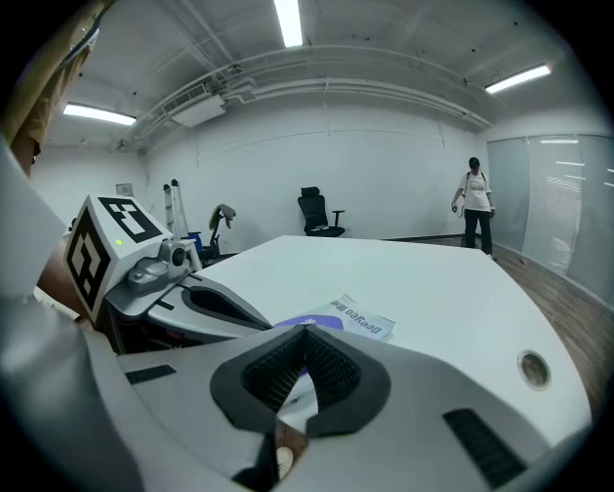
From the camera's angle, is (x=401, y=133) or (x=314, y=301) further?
(x=401, y=133)

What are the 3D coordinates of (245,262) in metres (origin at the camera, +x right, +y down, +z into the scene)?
(-0.220, 0.057, 0.501)

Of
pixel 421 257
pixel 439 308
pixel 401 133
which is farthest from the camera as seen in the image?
pixel 401 133

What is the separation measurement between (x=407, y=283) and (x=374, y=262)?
13.4 cm

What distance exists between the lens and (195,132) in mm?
2104

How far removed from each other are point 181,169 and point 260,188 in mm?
1899

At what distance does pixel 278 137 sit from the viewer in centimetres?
218.0

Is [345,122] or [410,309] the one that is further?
[345,122]

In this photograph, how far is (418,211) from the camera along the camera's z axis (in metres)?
2.470

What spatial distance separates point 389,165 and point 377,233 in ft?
4.200

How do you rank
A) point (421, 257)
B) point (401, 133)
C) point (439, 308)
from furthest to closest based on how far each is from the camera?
point (401, 133)
point (421, 257)
point (439, 308)

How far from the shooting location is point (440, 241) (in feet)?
8.069

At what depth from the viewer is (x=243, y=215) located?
8.584 ft

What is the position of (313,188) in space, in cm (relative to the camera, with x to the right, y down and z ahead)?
(11.3, -95.1, 236.9)

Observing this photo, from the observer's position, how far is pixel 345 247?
56.6cm

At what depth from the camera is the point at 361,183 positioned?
7.811ft

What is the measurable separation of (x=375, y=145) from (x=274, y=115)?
71.30 inches

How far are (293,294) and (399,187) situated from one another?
2934 mm

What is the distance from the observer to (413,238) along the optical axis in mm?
2634

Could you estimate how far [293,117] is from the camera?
6.778 ft

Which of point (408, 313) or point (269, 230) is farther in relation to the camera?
point (269, 230)

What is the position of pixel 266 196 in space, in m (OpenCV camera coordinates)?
(-0.708, -0.878, 2.507)

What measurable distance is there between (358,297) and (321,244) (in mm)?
360
